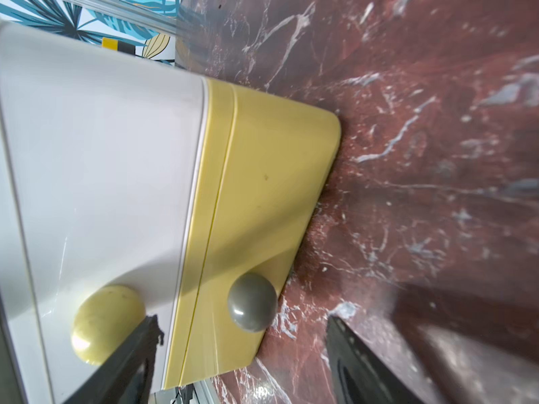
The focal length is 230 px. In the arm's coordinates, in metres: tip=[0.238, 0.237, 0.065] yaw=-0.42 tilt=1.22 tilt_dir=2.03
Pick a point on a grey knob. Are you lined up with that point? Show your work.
Grey knob: pixel (252, 302)
Spot straight below the gripper: (339, 312)
Gap right in the image ≈ -0.020 m
Gap up in the image ≈ 0.004 m
Image right, in the arm's axes = (cos(yaw), sin(yaw)) = (cos(-0.42), sin(-0.42)) = (0.913, -0.408)
Image up, in the arm's axes = (-sin(yaw), cos(yaw)) = (0.408, 0.913)
Move = gap right × image right + gap up × image up = -0.020 × (0.913, -0.408) + 0.004 × (0.408, 0.913) = (-0.017, 0.012) m
New position = tip + move = (0.238, 0.237) + (-0.017, 0.012) = (0.221, 0.249) m
Distance to move = √((-0.017)² + 0.012²) = 0.021 m
Lined up (within 0.02 m)? 0.021 ≥ 0.02, so no
